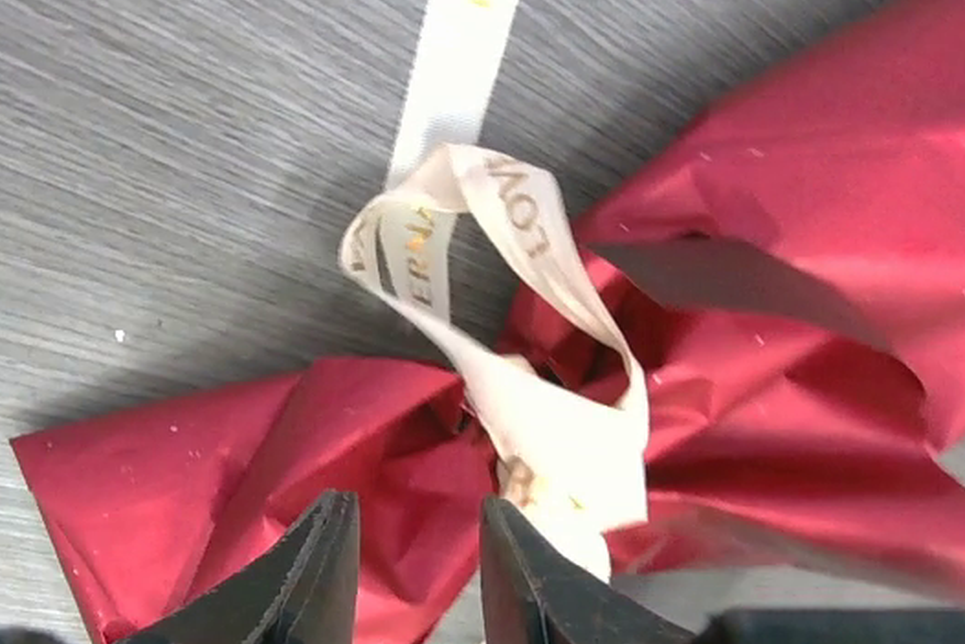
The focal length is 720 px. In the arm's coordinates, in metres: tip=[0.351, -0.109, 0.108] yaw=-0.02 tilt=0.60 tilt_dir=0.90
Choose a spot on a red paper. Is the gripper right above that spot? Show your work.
Red paper: at (865, 162)
Spot straight below the gripper: (359, 438)
Offset right in the picture ~ 0.149 m
Offset up in the picture ~ 0.063 m
Picture right, in the arm's axes = (cos(yaw), sin(yaw)) = (cos(-0.02), sin(-0.02)) = (1.000, -0.020)
Picture up, in the arm's axes = (-sin(yaw), cos(yaw)) = (0.020, 1.000)
Move = offset right * picture right + offset up * picture up = 0.149 * (1.000, -0.020) + 0.063 * (0.020, 1.000) = (0.150, 0.060) m
Target = tip + move = (0.351, -0.109) + (0.150, 0.060) = (0.501, -0.049) m
Distance to move = sqrt(0.150**2 + 0.060**2) = 0.162 m
Lined up (within 0.02 m)? 0.162 >= 0.02, so no
